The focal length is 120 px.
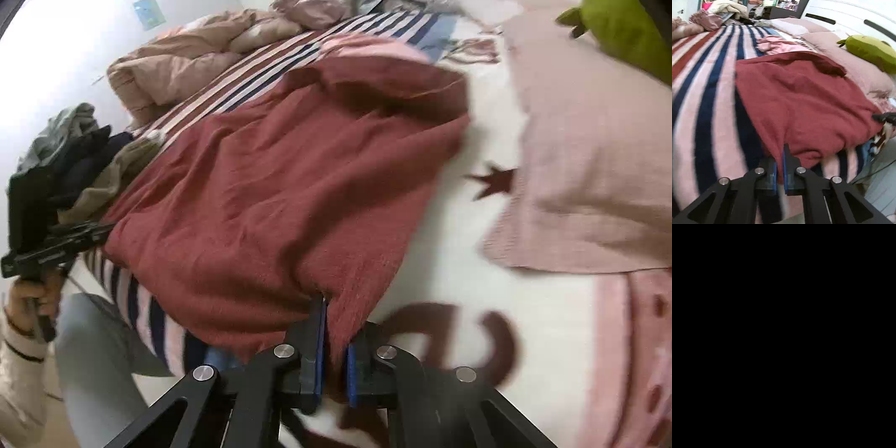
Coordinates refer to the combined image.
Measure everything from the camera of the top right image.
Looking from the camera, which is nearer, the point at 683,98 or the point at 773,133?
the point at 773,133

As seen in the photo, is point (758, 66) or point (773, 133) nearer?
point (773, 133)

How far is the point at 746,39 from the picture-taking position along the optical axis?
1.693 feet

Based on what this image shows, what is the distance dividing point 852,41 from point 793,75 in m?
0.523

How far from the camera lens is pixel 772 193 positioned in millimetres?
62

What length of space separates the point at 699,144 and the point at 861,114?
28.2 cm

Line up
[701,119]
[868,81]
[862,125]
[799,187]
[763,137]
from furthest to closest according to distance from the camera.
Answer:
[868,81]
[862,125]
[701,119]
[763,137]
[799,187]

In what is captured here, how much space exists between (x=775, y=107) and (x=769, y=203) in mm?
129

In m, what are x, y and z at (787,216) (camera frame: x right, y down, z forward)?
(0.007, 0.146, 0.113)

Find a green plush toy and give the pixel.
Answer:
[875,53]

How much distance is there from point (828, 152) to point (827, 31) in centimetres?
106.8

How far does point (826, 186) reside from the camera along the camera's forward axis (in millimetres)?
60

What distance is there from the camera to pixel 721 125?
0.515ft

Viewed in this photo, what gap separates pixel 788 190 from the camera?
61 mm

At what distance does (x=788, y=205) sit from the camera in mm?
117

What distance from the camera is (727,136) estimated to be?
14.7cm

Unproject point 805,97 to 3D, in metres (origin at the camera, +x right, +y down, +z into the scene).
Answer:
(0.036, -0.024, 0.195)

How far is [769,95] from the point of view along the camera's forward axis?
0.177 meters
